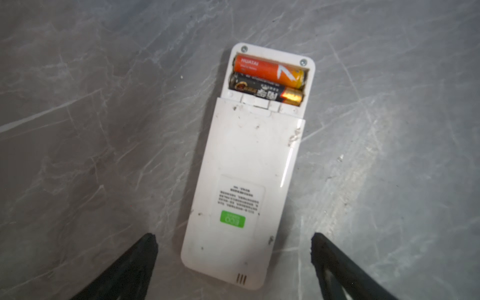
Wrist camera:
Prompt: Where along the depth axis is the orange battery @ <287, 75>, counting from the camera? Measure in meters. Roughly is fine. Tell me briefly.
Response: The camera is separated from the orange battery @ <287, 75> by 0.10 m.

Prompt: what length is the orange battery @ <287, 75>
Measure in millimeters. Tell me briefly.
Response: The longest visible dimension of the orange battery @ <287, 75> is 43 mm.

